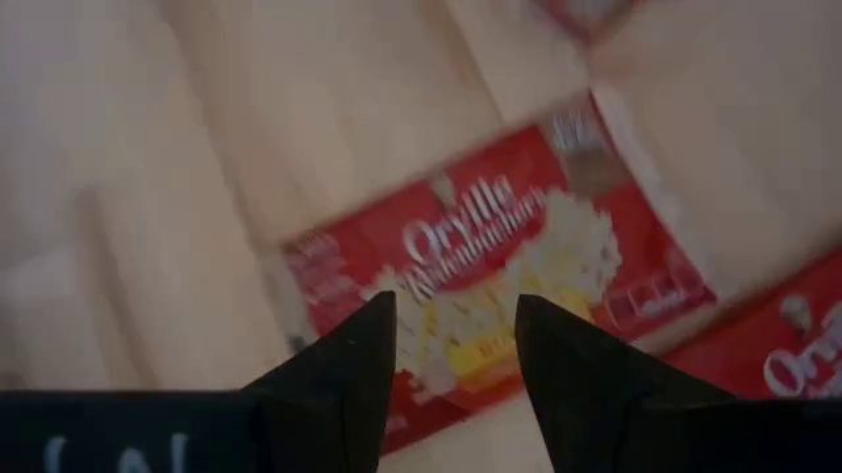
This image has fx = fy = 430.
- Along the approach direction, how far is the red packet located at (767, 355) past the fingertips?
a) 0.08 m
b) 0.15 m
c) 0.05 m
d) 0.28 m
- c
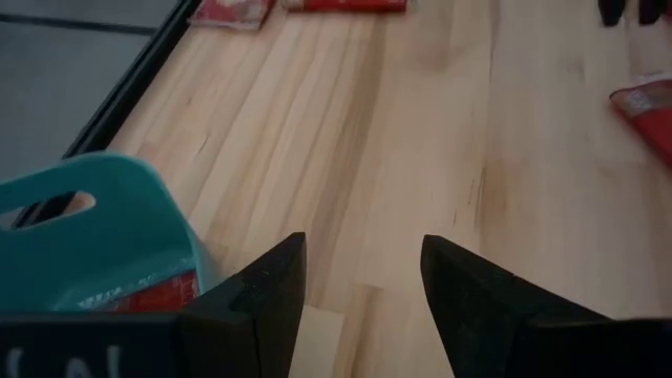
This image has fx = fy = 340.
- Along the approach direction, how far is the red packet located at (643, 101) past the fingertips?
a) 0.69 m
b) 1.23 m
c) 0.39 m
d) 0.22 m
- d
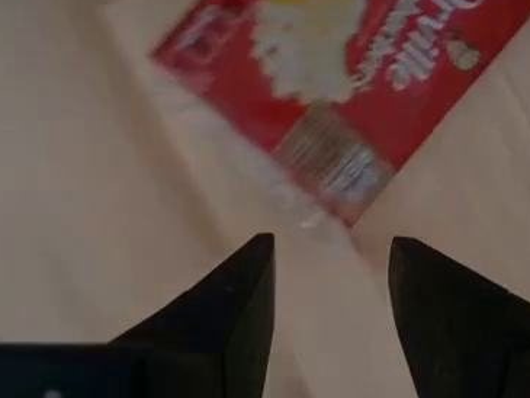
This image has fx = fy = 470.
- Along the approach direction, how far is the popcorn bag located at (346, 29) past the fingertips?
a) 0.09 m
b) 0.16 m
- a
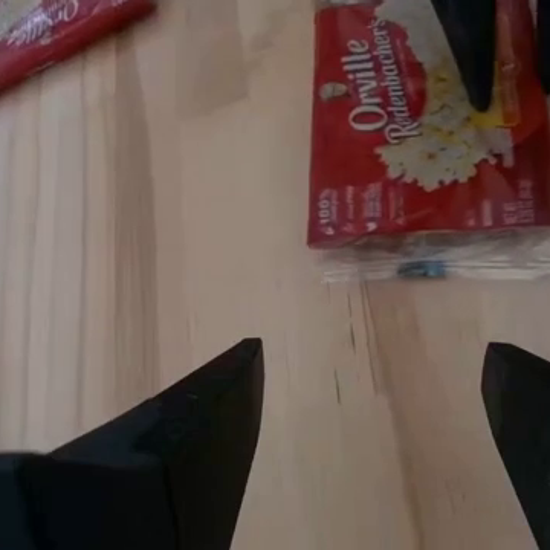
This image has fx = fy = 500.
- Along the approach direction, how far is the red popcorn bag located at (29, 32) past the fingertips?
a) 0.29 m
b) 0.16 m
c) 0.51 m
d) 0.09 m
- a
